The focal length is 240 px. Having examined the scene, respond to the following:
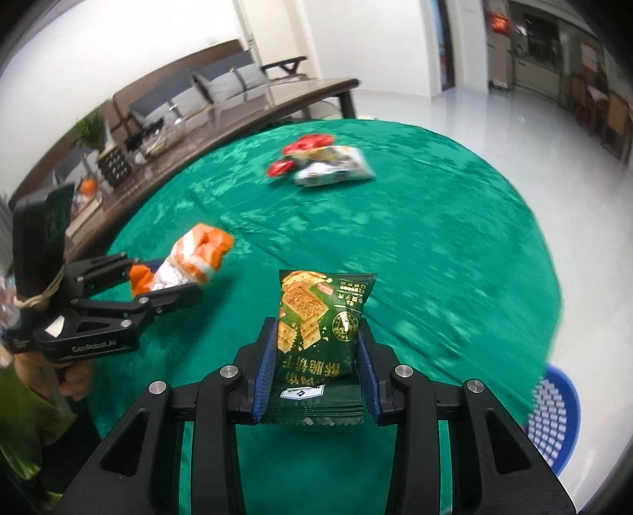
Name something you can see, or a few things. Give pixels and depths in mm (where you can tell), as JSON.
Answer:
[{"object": "long dark wooden table", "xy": [237, 115], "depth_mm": 659}, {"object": "dark green cracker packet", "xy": [321, 317], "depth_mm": 111}, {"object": "sofa", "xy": [190, 91], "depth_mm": 1434}, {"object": "blue slotted basket", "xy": [554, 420]}]

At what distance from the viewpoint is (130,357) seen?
0.19 metres

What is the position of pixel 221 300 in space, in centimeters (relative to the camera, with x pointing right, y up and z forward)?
(-8.7, -3.5, 21.6)

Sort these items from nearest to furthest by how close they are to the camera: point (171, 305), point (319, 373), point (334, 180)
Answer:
1. point (319, 373)
2. point (171, 305)
3. point (334, 180)

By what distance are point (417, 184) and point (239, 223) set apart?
22.1 centimetres

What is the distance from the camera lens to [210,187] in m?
0.39

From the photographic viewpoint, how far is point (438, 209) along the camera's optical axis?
0.23m

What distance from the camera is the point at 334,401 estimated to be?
0.09m

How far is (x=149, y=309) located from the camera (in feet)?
0.43

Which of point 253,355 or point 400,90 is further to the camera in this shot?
point 400,90

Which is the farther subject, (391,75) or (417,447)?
(391,75)

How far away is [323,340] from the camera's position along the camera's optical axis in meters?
0.11

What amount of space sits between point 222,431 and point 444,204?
0.884 feet

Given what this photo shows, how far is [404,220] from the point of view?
231 mm

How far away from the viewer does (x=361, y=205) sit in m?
0.26

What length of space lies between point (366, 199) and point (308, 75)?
10.441ft

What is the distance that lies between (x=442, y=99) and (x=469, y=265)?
2.64 m

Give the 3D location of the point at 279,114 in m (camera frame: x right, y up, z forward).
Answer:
(-0.099, 0.425, 0.607)
